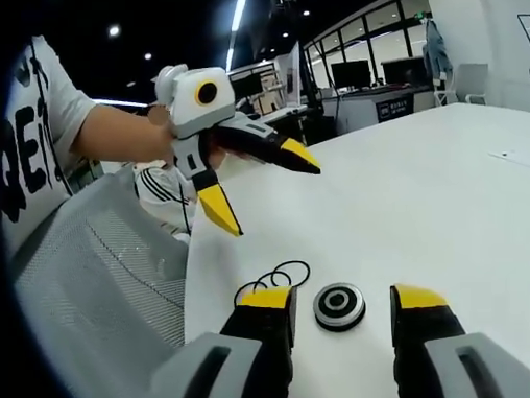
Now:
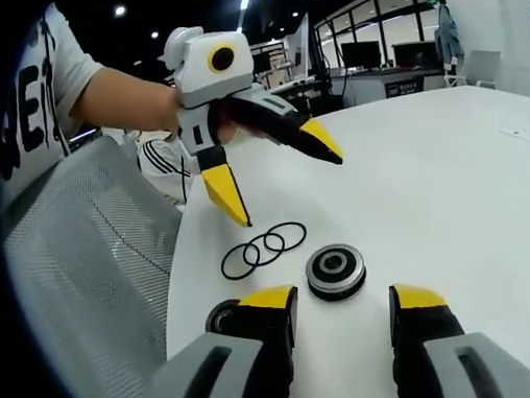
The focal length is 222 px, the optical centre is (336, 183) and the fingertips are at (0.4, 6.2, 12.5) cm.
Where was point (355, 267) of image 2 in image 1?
[356, 303]
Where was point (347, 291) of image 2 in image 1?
[349, 324]
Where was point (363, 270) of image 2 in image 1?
[363, 304]
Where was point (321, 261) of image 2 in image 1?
[326, 299]
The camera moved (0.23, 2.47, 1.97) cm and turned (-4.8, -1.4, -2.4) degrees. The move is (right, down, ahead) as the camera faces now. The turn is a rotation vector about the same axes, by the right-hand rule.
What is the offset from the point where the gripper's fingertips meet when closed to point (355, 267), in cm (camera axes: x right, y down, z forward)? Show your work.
Match in image 1: (356, 303)
Lens distortion: too large to triangulate
Estimated depth ≈ 14.5 cm
Right of the camera ≈ 1.3 cm
Down from the camera ≈ 5.8 cm
From the fingertips = (right, down, depth) - fingertips = (1.3, 5.8, 14.5) - (0.4, 6.2, 12.5) = (0.9, -0.4, 2.0) cm
Would closing now pinch that exact spot? no
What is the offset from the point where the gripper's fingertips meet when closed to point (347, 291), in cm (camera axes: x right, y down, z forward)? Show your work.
Match in image 1: (349, 324)
Lens distortion: too large to triangulate
Estimated depth ≈ 13.7 cm
Right of the camera ≈ 0.8 cm
Down from the camera ≈ 7.3 cm
From the fingertips = (right, down, depth) - fingertips = (0.8, 7.3, 13.7) - (0.4, 6.2, 12.5) = (0.4, 1.1, 1.2) cm
Would closing now pinch that exact spot? maybe
